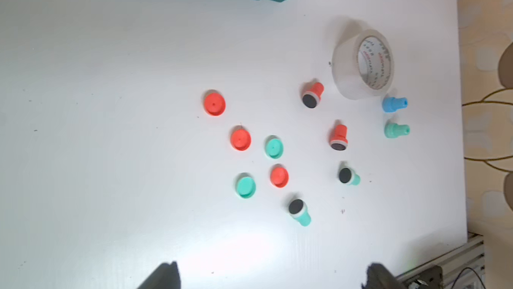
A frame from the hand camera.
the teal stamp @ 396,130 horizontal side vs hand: right
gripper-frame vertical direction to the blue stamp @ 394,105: down
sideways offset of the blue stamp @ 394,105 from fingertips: right: 21.9 centimeters
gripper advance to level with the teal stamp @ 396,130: 34.9 centimeters
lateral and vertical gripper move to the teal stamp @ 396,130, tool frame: right: 22.3 centimeters; down: 11.6 centimeters
